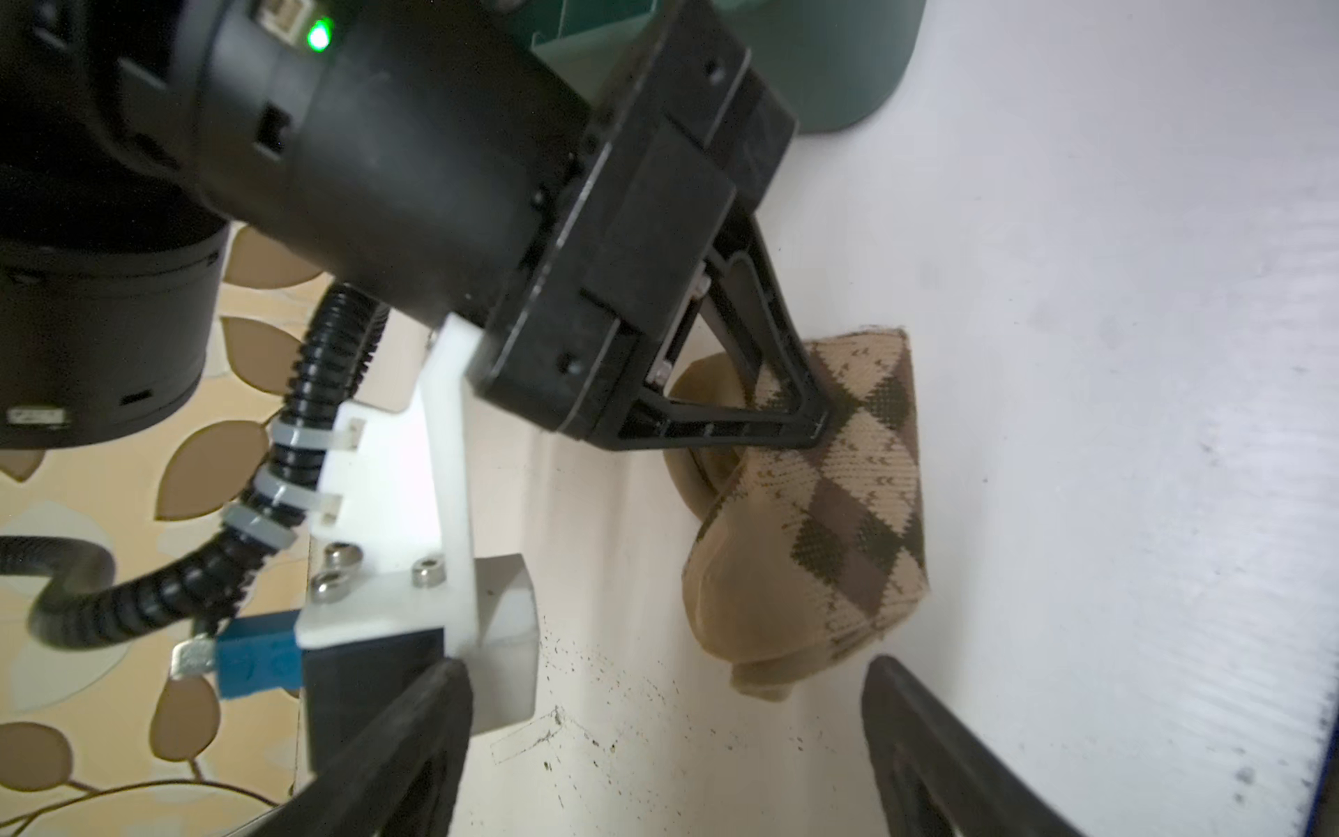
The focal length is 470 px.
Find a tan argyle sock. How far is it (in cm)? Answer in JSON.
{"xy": [806, 559], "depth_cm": 13.1}
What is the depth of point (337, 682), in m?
0.090
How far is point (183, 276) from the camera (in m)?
0.104
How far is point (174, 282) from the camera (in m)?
0.102
